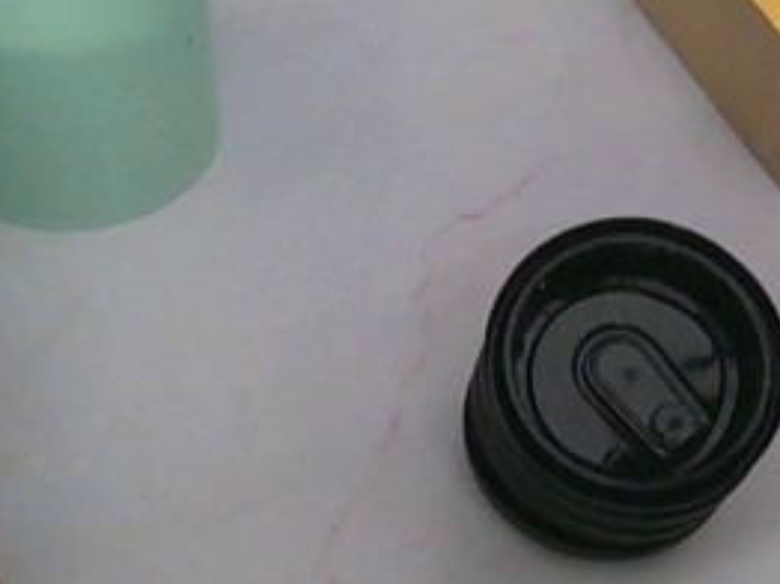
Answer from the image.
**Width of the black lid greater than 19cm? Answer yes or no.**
No

